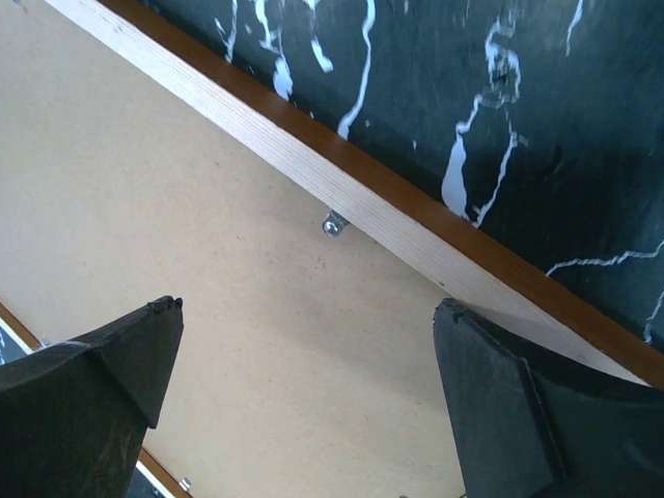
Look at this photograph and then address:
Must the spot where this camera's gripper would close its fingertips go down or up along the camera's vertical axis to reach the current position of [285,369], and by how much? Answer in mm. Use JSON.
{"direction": "down", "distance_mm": 41}

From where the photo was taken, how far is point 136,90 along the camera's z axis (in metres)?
0.197

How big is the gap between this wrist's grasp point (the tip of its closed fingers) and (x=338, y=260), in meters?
0.033

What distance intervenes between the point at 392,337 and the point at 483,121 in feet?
0.284

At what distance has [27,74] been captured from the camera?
0.237 m

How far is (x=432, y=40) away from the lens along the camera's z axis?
0.448 ft

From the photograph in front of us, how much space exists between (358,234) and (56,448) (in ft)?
0.370

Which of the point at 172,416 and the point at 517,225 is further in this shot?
the point at 172,416

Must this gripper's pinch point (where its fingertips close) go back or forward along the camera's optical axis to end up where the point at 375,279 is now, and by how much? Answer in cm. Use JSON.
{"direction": "forward", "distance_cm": 2.1}

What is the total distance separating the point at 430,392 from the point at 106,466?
4.77 inches

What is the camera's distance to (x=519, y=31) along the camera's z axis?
124 millimetres

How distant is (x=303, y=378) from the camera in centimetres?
21.7

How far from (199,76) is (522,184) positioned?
0.115m

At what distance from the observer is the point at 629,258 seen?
13.2 centimetres

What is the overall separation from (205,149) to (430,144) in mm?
94

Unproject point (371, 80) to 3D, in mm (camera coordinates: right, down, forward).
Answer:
(13, -57, 152)

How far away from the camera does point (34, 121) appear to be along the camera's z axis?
252 millimetres

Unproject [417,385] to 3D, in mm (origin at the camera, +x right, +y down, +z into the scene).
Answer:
(34, 55, 181)

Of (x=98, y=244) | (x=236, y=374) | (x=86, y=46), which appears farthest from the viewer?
(x=98, y=244)

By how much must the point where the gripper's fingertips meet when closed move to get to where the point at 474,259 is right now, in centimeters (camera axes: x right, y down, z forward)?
(5.2, -1.6, -1.5)

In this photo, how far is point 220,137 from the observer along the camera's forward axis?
182 mm

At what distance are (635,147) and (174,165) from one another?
0.572 feet

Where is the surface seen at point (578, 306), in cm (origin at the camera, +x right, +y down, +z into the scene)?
(7.6, 1.8, 13.9)

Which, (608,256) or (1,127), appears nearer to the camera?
(608,256)

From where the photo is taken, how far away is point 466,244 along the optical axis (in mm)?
139

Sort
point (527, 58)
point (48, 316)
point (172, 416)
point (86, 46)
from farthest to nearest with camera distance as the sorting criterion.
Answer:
point (48, 316), point (172, 416), point (86, 46), point (527, 58)

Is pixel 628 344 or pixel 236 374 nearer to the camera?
pixel 628 344
